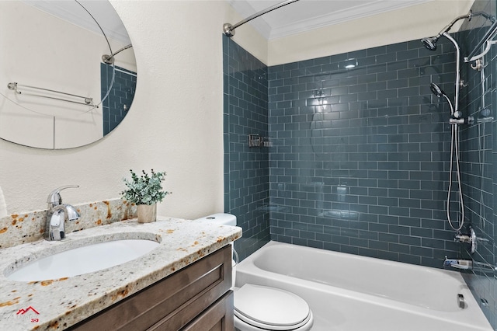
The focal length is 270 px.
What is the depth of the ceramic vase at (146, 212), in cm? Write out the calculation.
Edges: (137, 213), (156, 213)
Actual size: about 9.1 cm
Size in the image = 156 - 137 = 19 px
Depth = focal length * actual size / size in the image = 270 * 9.1 / 19 = 129.3 cm
